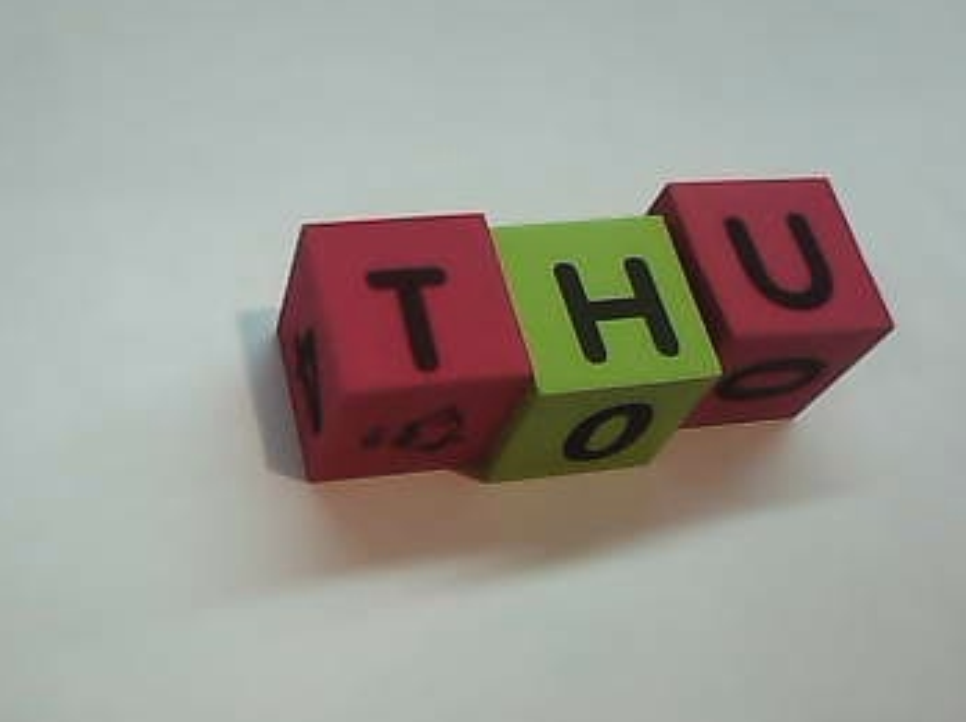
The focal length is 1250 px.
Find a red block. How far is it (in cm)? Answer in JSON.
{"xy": [399, 333], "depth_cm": 30.9}
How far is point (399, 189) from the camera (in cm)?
39.5
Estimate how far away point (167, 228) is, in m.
0.375
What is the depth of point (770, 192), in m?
0.348
